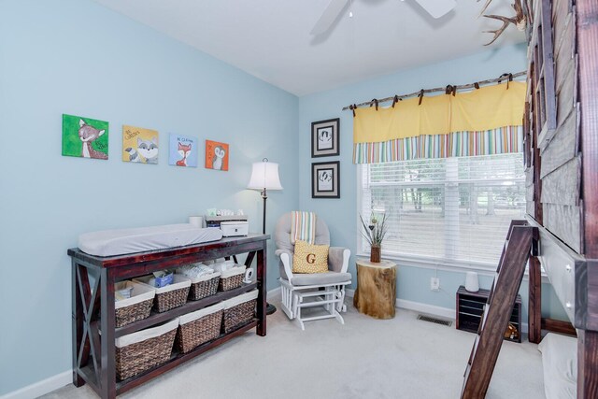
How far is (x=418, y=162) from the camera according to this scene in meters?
3.34

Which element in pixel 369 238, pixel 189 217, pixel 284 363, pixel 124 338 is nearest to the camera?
pixel 124 338

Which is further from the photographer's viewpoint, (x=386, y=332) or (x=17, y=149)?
(x=386, y=332)

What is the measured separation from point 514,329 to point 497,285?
67.4 inches

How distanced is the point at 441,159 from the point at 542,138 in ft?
7.57

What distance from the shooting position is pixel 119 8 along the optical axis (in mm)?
2250

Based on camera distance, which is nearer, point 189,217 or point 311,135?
point 189,217

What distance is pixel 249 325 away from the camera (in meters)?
2.63

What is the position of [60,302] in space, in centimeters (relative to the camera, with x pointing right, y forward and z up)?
(-154, 201, -66)

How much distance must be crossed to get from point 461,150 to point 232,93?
2.34 m

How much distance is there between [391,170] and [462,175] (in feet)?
2.41

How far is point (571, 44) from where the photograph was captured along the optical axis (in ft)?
2.01

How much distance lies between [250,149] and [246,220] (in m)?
1.00

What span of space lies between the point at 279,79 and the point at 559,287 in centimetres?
334

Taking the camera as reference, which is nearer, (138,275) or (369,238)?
(138,275)

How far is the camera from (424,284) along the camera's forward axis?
3268 mm

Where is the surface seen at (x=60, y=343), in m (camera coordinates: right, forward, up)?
(-1.55, 2.02, -0.93)

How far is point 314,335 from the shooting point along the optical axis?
8.80 feet

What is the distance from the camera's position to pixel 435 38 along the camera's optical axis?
268 cm

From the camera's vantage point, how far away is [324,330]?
2.79 metres

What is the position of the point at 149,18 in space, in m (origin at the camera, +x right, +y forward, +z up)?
(-1.14, 2.38, 1.38)

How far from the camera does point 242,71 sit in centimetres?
333

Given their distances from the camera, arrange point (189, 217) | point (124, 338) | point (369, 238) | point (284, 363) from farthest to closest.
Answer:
point (369, 238) → point (189, 217) → point (284, 363) → point (124, 338)
